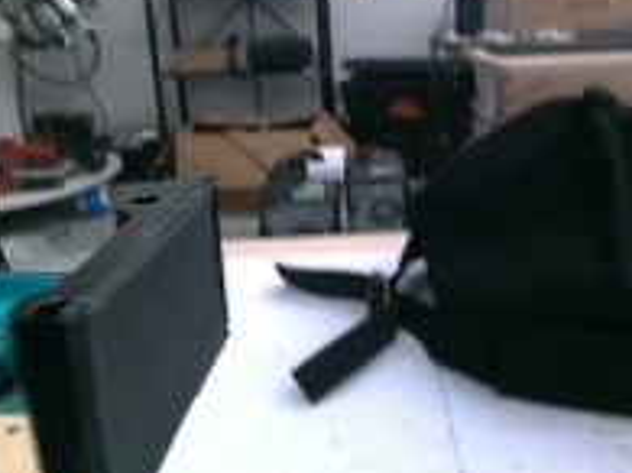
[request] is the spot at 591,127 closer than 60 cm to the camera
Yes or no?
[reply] yes
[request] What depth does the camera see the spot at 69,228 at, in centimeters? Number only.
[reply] 247.5
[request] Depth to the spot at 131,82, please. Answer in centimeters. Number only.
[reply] 304.5
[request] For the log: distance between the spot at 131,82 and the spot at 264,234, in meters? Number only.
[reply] 1.759
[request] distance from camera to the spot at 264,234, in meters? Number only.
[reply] 1.549
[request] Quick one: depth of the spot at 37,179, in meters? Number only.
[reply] 2.530
